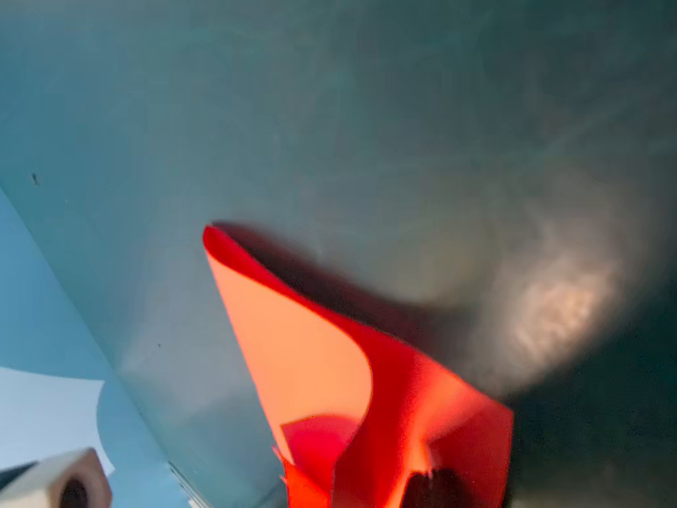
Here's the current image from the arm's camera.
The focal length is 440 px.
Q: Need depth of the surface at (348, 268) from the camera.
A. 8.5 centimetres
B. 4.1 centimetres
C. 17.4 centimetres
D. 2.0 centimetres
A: A. 8.5 centimetres
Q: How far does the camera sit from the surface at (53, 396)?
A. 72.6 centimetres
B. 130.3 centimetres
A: A. 72.6 centimetres
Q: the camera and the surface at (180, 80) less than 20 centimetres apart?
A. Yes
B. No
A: A. Yes
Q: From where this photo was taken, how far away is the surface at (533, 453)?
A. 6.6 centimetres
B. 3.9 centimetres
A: A. 6.6 centimetres
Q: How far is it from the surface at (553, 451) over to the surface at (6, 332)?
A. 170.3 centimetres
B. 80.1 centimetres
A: B. 80.1 centimetres
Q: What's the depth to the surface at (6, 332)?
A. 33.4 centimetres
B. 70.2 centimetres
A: B. 70.2 centimetres
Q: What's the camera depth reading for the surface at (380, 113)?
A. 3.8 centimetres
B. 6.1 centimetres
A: B. 6.1 centimetres
